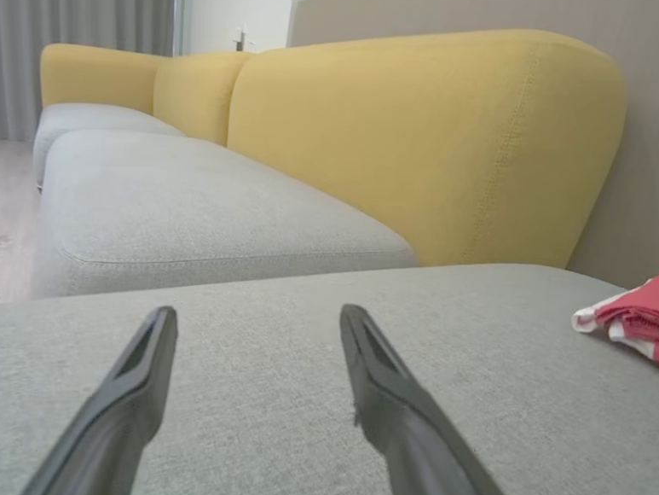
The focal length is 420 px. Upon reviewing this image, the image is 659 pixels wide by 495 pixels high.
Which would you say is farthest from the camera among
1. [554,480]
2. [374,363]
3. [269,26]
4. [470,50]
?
[269,26]

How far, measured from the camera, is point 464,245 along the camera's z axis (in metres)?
0.722

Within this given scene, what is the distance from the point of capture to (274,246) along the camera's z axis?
1.839ft

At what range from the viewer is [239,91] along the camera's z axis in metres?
1.445

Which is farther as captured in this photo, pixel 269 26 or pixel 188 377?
pixel 269 26

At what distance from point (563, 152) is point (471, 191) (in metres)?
0.147

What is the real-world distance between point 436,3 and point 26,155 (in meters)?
2.416

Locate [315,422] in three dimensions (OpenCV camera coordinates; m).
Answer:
(-0.006, 0.081, 0.188)

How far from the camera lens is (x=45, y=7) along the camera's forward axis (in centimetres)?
265.2

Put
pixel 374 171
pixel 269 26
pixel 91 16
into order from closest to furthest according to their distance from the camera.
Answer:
1. pixel 374 171
2. pixel 269 26
3. pixel 91 16

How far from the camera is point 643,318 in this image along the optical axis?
333 mm

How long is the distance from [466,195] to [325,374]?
54.8cm

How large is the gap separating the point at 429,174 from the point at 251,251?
369mm

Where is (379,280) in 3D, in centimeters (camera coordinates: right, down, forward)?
(4.6, 3.1, 40.1)

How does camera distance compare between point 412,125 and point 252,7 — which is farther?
point 252,7

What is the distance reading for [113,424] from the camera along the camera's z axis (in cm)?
6.2

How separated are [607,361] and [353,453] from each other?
23.5 cm

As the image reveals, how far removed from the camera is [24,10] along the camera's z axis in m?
2.584

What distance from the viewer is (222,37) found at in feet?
7.713

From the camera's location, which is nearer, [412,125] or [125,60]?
[412,125]

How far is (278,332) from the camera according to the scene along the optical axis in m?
0.262

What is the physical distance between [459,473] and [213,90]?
1.734 metres

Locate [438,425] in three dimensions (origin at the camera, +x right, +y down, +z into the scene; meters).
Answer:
(0.019, 0.031, 0.074)
